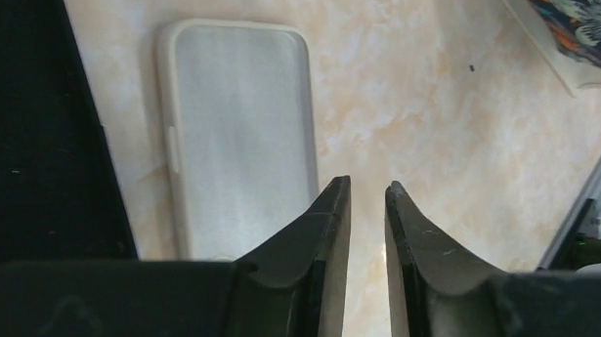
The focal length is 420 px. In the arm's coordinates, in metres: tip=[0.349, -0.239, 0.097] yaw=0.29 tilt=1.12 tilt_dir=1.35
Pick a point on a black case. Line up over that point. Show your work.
Black case: pixel (33, 207)
Spot straight below the gripper: (245, 180)
Offset right in the image: about -0.084 m
Offset up in the image: about -0.006 m
Image right, in the arm's axes = (cos(yaw), sin(yaw)) = (cos(0.29), sin(0.29)) = (0.958, 0.286)
Image up, in the arm's axes = (-sin(yaw), cos(yaw)) = (-0.286, 0.958)
Move = offset right * image right + offset up * image up = -0.084 * (0.958, 0.286) + (-0.006) * (-0.286, 0.958) = (-0.079, -0.030) m
New position = tip + move = (0.349, -0.239) + (-0.079, -0.030) = (0.270, -0.269) m
Length of the move = sqrt((-0.079)^2 + (-0.030)^2) = 0.085 m
Lined up already (within 0.02 m)? 0.085 >= 0.02, so no
